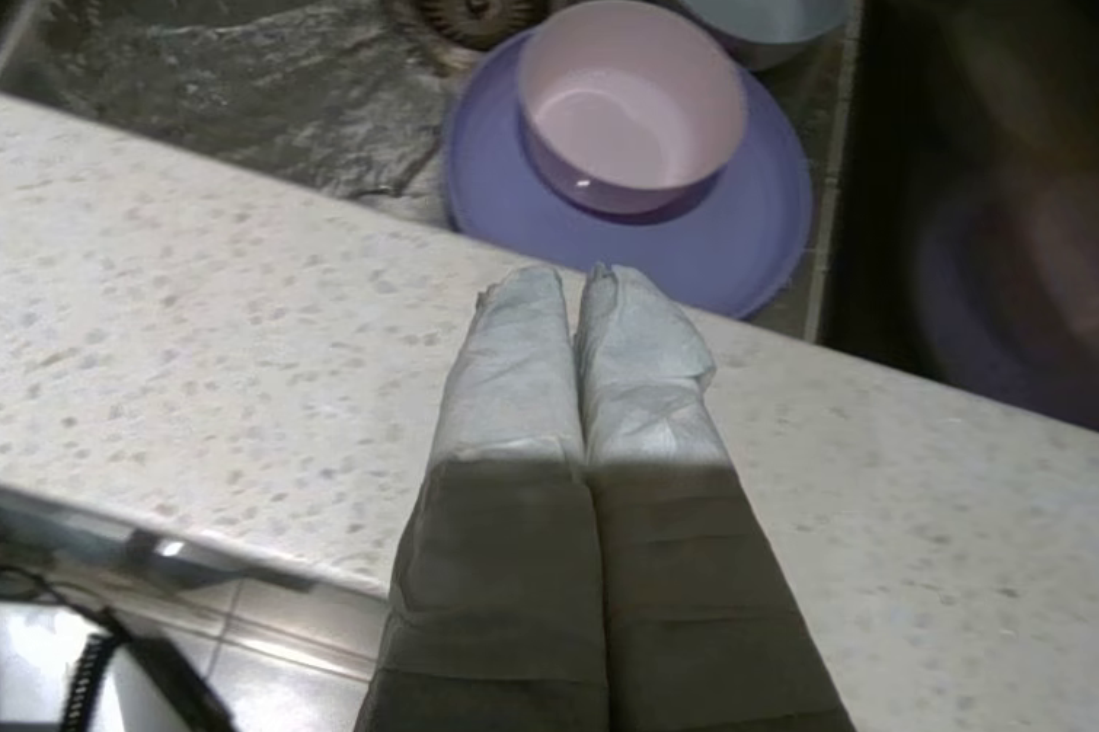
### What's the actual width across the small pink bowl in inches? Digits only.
4.6

